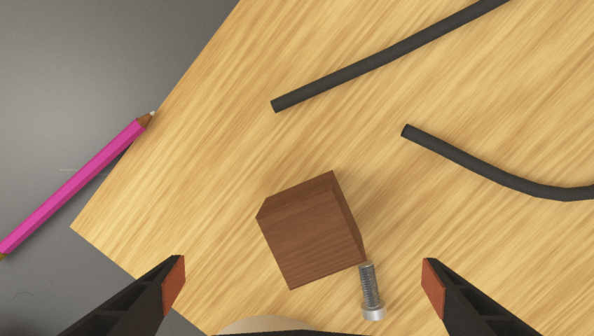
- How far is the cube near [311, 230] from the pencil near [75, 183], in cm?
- 12.1 centimeters
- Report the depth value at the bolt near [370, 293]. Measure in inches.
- 8.3 inches
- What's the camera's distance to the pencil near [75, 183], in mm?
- 214 millimeters
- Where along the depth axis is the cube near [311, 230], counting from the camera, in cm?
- 17.9 centimeters
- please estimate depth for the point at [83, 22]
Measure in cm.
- 20.9 centimeters
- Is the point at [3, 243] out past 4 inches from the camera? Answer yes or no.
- Yes
